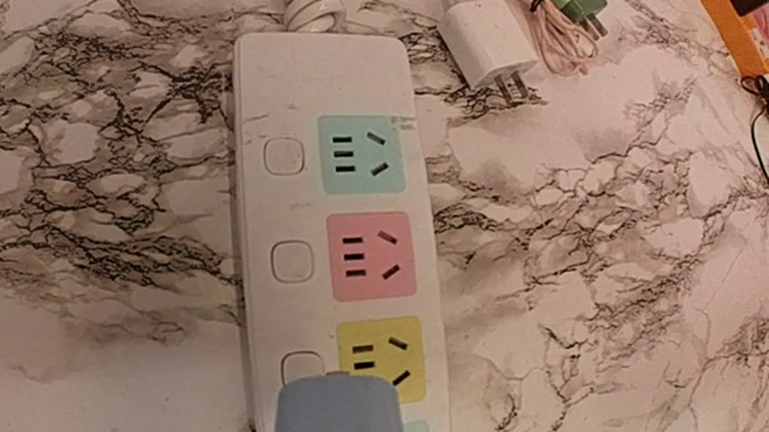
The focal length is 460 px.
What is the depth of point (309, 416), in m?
0.087
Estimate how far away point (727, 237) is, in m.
0.276
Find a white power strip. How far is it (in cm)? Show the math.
Location: (332, 184)
Opposite edges: (246, 290), (435, 275)
Size in the image = √((435 − 246)² + (290 − 275)²) = 190 px
Real size ≈ 7.5 cm
Depth = focal length × real size ÷ size in the image = 460 × 7.5 ÷ 190 = 18.2 cm
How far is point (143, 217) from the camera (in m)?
0.191
